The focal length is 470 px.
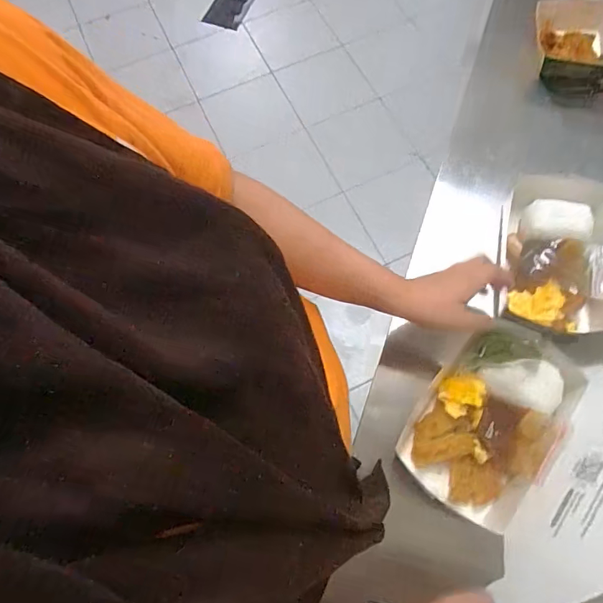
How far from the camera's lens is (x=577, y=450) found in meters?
0.42

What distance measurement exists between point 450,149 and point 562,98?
21.2 centimetres

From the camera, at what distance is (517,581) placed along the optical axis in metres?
0.38

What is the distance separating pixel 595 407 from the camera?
43.2 centimetres

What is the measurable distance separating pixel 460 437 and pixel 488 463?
3.8 centimetres

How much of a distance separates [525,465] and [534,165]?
21.30 inches

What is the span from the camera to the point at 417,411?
1.732ft

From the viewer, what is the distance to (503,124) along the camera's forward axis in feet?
2.56

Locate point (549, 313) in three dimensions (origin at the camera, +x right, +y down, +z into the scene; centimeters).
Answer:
(28.0, 1.3, 50.9)

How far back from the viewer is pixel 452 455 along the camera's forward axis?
0.48m

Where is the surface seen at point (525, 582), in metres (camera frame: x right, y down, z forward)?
(0.181, 0.222, 0.369)

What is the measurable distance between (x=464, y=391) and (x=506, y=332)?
0.08m

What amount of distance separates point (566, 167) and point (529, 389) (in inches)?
18.67

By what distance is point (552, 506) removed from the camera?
39.7 centimetres

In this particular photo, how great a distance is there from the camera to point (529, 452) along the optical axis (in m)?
0.46

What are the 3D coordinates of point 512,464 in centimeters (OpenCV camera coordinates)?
(21.9, 16.5, 47.1)

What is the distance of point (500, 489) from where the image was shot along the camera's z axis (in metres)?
0.47
